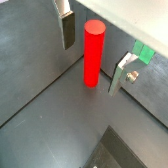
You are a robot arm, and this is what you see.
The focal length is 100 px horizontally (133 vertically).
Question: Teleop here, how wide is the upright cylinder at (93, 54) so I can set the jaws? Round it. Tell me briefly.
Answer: Maybe 5 cm.

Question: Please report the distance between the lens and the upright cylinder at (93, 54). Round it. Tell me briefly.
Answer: Roughly 26 cm from the viewpoint.

